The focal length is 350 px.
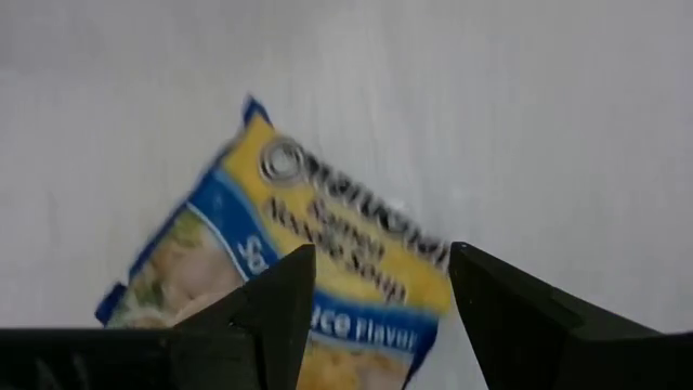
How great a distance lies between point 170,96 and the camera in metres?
0.187

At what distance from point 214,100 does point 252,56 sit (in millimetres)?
32

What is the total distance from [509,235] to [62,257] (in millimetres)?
223

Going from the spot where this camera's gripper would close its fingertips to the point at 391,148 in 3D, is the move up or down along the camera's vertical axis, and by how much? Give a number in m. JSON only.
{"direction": "up", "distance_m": 0.044}

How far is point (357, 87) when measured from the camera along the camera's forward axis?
191 mm

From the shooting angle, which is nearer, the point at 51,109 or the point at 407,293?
the point at 407,293

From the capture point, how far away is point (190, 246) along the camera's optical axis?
0.469ft

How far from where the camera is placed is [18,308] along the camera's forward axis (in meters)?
0.166

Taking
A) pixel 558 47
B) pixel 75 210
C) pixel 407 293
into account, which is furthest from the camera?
pixel 558 47

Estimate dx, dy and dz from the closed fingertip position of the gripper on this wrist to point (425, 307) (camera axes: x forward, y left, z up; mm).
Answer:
(33, -21, -27)

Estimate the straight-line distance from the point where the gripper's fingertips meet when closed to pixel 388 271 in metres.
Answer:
0.037

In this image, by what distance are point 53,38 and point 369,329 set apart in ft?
0.750

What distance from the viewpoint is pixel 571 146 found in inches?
7.36

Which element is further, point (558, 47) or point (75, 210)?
point (558, 47)

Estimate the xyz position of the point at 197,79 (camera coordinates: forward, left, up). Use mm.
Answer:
(189, 82, 64)

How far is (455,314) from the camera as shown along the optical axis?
170mm

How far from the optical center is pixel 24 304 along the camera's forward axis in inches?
6.53

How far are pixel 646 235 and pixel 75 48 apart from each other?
1.057ft

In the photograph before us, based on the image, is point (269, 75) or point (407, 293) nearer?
point (407, 293)

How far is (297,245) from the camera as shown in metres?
0.143

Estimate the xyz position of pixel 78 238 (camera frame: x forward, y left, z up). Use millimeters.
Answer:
(172, 135, -21)

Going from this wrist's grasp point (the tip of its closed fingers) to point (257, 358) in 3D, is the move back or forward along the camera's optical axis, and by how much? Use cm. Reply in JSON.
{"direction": "back", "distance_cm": 5.1}

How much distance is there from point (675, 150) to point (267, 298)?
9.10 inches

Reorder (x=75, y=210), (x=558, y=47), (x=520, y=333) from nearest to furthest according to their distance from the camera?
(x=520, y=333), (x=75, y=210), (x=558, y=47)

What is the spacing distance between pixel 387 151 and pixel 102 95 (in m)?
0.156

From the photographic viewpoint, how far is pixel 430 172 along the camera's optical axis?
0.183 m

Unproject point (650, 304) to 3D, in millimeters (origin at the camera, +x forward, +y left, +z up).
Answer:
(172, -150, -54)
